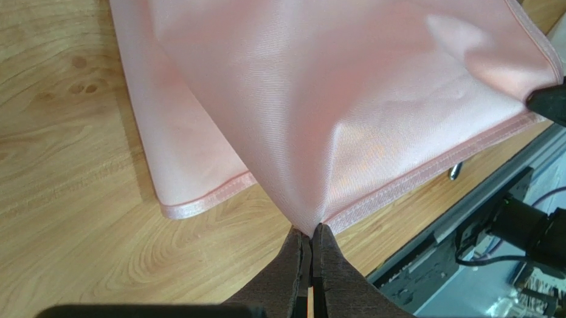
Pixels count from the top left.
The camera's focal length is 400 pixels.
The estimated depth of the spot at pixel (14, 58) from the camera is 0.152 meters.
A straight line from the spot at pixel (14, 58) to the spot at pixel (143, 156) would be 0.064 meters long.
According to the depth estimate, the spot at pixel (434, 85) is 0.194 meters from the camera.
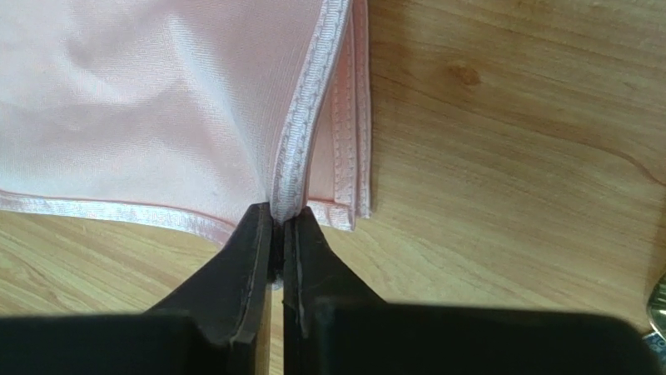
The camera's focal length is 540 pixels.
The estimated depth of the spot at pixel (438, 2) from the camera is 0.144 meters.
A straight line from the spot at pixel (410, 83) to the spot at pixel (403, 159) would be 0.026 meters long.
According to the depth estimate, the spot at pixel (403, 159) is 0.173 meters from the camera.
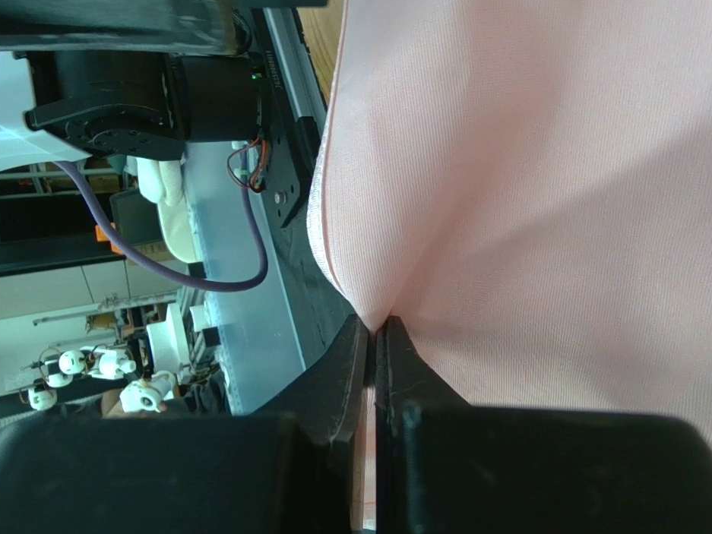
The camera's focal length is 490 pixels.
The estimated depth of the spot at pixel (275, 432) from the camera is 0.034 meters.
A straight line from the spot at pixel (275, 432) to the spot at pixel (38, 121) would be 0.339 meters long.
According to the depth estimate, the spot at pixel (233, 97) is 0.357 meters from the camera.
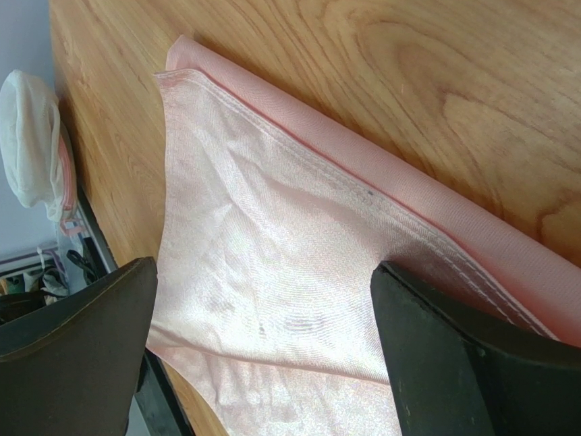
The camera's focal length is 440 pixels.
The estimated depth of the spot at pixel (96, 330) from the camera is 0.096 meters.
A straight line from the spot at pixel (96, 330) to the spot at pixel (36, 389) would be 0.025 meters long.
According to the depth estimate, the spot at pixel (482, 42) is 0.111 meters from the camera.
